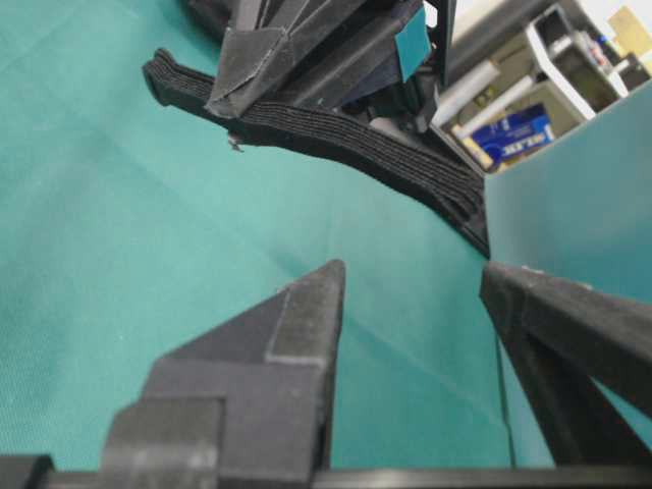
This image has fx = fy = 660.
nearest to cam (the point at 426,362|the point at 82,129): The point at 82,129
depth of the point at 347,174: 68.1 centimetres
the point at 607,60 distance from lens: 244.3 centimetres
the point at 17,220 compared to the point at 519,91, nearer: The point at 17,220
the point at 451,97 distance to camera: 274.3 centimetres
